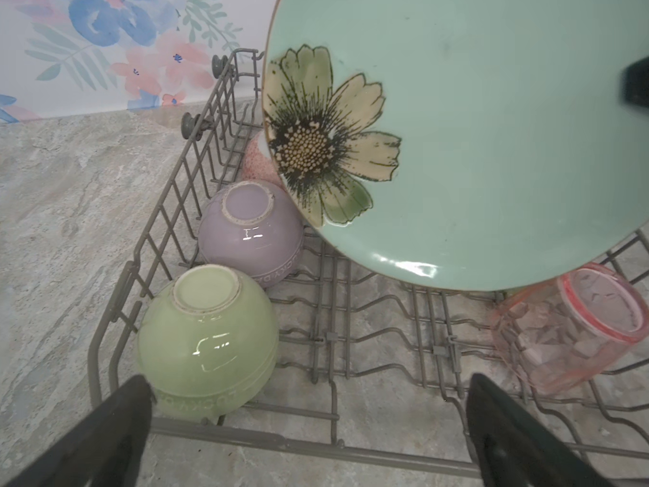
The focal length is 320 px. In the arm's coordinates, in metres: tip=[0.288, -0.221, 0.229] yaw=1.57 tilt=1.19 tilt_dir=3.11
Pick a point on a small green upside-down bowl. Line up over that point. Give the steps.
Small green upside-down bowl: pixel (206, 344)
Going straight down, the gripper lands at: (283, 468)
Error right in the image ≈ -0.058 m
Error up in the image ≈ 0.058 m
Image right, in the arm's axes = (cos(yaw), sin(yaw)) = (cos(1.57), sin(1.57)) = (0.001, 1.000)
Image up, in the arm's axes = (-sin(yaw), cos(yaw)) = (-1.000, 0.001)
Move = error right * image right + error up * image up = -0.058 * (0.001, 1.000) + 0.058 * (-1.000, 0.001) = (-0.058, -0.058) m
Goal = tip + move = (0.288, -0.221) + (-0.058, -0.058) = (0.230, -0.279) m
Length of the move = sqrt((-0.058)^2 + (-0.058)^2) = 0.082 m
Lined up to begin with (within 0.02 m)? 0.082 >= 0.02, so no
